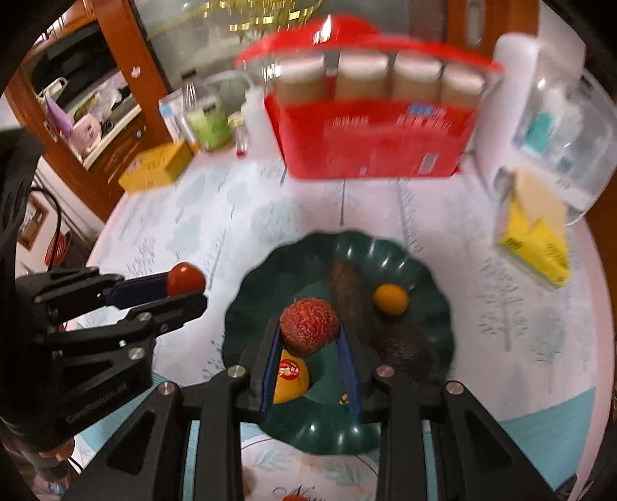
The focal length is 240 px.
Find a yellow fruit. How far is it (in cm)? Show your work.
Pixel: (390, 300)
Edges: (383, 312), (398, 286)
Apparent size = √((398 - 383)² + (312 - 286)²) = 30 px
Actual size ≈ 3.0 cm
Distance = focal length · actual size / apparent size = 240 · 3.0 / 30 = 24.0 cm
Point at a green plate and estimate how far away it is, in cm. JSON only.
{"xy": [313, 423], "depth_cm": 19.4}
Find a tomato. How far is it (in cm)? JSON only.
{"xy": [185, 279], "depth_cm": 14.1}
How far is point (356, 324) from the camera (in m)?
0.192
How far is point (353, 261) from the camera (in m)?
0.266
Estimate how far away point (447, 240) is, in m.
0.276
